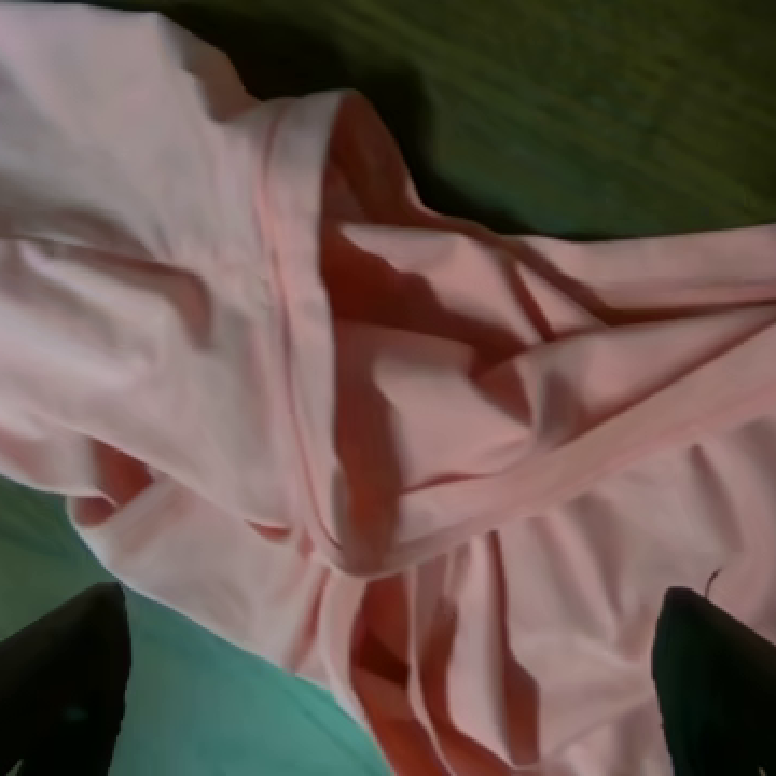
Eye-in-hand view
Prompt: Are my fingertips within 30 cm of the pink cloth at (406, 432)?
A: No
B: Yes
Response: B

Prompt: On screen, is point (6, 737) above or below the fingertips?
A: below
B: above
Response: A

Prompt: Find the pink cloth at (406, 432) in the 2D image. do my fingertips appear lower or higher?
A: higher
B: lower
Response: B

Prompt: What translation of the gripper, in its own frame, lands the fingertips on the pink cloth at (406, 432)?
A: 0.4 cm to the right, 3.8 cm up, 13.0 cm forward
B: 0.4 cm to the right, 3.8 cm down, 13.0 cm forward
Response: B

